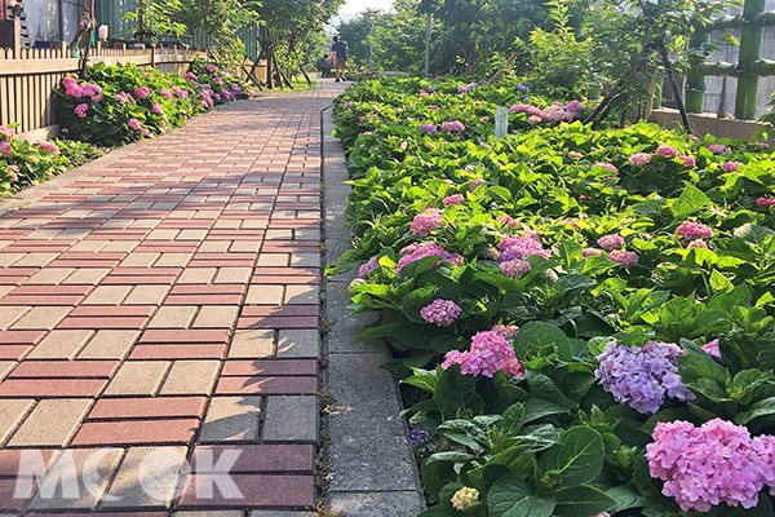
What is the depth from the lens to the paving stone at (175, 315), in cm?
343.9
